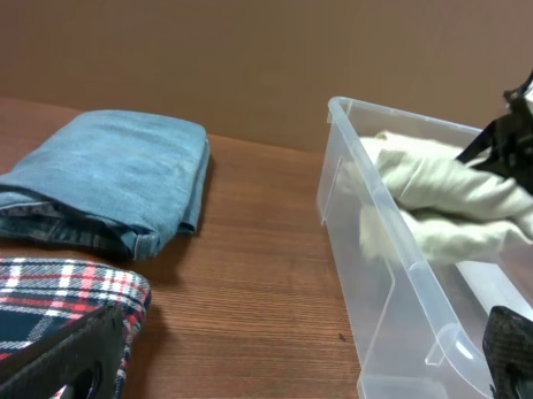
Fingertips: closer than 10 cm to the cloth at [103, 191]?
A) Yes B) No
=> B) No
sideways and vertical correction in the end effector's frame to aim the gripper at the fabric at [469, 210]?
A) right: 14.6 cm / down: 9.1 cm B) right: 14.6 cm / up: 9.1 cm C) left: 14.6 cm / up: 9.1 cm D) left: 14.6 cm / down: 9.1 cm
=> A) right: 14.6 cm / down: 9.1 cm
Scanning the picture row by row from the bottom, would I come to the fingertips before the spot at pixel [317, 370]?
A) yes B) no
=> B) no
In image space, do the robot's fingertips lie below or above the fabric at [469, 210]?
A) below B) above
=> A) below
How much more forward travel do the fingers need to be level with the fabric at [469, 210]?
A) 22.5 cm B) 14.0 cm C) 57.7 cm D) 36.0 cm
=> A) 22.5 cm
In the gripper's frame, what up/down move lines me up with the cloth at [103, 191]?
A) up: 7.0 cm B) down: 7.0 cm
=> B) down: 7.0 cm
